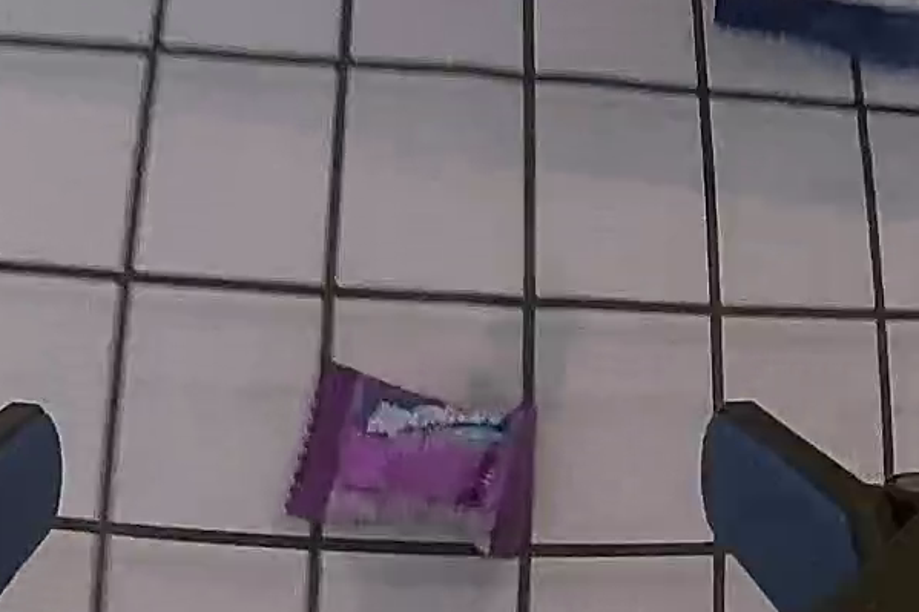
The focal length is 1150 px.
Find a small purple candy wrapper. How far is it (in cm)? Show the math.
Position in the image: (390, 454)
Endpoints: (305, 439), (531, 483)
Span in the image = √((531 − 305)² + (483 − 439)²) = 230 px
Actual span ≈ 4.2 cm
Depth = focal length × actual span / span in the image = 1150 × 4.2 / 230 = 21.0 cm
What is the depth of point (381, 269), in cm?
21.8
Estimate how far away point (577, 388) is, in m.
0.213
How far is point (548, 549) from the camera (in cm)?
20.1
